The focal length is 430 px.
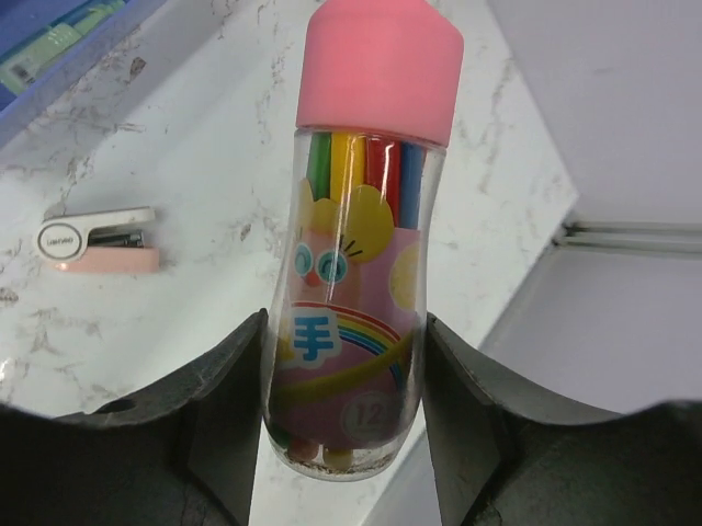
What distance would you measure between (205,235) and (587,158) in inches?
17.39

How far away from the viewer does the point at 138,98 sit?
278mm

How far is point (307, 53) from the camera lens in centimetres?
10.7

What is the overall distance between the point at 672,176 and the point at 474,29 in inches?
10.28

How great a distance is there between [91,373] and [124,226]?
100 millimetres

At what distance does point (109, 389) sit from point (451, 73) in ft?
0.953

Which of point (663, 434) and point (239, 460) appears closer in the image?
point (663, 434)

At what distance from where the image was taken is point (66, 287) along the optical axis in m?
0.267

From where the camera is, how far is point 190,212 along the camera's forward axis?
0.991ft

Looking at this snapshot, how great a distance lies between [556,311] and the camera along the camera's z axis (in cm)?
53.0

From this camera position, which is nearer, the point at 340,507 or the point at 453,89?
the point at 453,89

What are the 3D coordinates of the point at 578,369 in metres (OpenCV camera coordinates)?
(0.250, 0.115, 0.463)

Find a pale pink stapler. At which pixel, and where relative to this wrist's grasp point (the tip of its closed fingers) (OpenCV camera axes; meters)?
(99, 244), offset (-0.148, -0.032, 0.106)

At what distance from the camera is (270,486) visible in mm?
356

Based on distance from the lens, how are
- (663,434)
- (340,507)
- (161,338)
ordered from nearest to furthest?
(663,434), (161,338), (340,507)

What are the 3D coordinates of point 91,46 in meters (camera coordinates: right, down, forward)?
(-0.130, -0.110, 0.214)

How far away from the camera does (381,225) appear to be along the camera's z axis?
4.08 inches

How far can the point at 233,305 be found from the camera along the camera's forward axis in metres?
0.324
